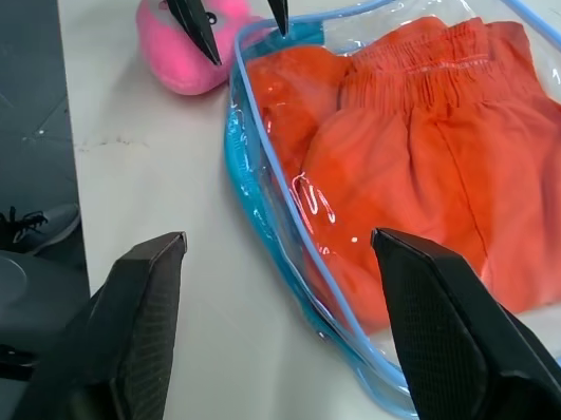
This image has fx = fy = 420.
camera to the spot at x=228, y=82 distance pls
Use meters. 0.287
The spot at x=107, y=309 — depth (meters)? 0.063
Estimate how far from the lens the spot at x=396, y=90 is. Use meters. 0.244
